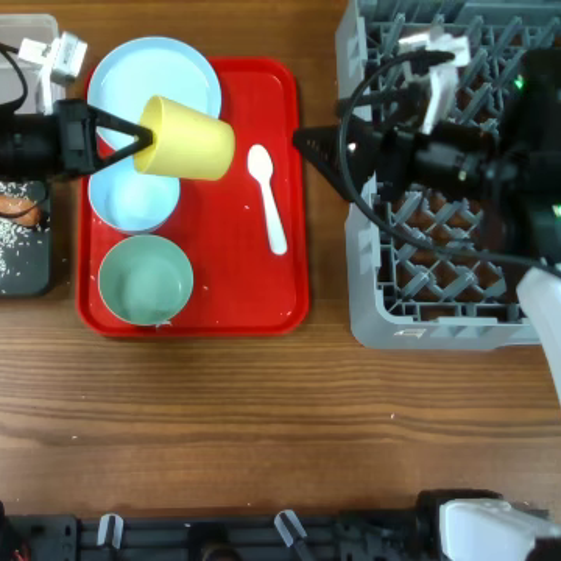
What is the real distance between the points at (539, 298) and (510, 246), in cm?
4.3
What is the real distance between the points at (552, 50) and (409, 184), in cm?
14.7
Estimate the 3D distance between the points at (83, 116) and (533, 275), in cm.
39.2
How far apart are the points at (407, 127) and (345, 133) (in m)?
0.05
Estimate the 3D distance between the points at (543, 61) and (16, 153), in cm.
43.4
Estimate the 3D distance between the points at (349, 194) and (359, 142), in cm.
4.5
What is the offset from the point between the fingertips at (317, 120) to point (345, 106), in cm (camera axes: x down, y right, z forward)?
-2.0, 3.3, 2.9
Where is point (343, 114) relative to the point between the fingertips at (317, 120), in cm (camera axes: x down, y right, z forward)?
-1.4, 3.2, 3.4
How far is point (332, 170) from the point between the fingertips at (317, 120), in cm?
7.5
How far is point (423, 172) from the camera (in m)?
0.59
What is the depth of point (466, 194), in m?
0.58
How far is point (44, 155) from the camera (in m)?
0.66
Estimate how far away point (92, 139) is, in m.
0.68
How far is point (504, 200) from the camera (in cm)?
52.5
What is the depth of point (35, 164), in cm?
65.9
